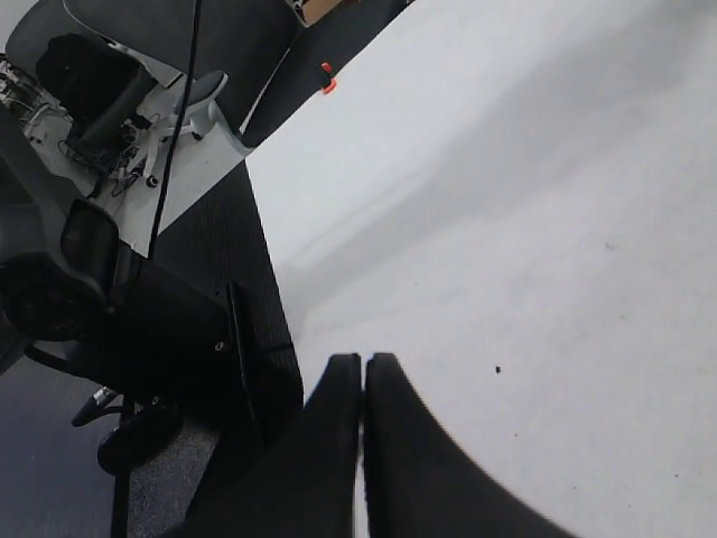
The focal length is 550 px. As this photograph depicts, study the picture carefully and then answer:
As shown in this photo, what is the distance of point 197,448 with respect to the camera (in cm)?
38.2

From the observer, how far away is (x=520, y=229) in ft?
1.040

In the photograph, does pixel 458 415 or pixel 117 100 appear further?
pixel 117 100

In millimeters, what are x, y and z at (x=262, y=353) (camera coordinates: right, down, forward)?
(-75, 81, 402)

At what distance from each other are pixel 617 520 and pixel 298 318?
24.2 centimetres

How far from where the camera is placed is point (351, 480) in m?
0.074

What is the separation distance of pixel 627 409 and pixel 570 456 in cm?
3.1

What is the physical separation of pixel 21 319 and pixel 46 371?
33.8cm

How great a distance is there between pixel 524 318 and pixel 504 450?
6.6 centimetres

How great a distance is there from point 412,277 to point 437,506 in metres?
0.284

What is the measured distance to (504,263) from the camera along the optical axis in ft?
1.017

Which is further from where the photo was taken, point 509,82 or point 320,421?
point 509,82

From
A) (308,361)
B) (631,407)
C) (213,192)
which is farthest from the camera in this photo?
(213,192)

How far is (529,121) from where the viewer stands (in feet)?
1.184

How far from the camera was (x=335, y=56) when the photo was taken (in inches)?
50.99

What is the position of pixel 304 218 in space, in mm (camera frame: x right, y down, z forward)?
(-52, -22, 467)

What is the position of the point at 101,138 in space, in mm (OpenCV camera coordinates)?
(-1371, -546, 2872)

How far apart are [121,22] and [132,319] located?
1.063 metres

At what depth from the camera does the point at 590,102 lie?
0.337m

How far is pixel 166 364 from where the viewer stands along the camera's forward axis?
40.3 centimetres

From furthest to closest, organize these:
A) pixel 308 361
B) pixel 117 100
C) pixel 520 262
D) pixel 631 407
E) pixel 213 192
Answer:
1. pixel 117 100
2. pixel 213 192
3. pixel 308 361
4. pixel 520 262
5. pixel 631 407

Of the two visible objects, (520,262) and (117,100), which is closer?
(520,262)

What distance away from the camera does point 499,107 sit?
15.27 inches
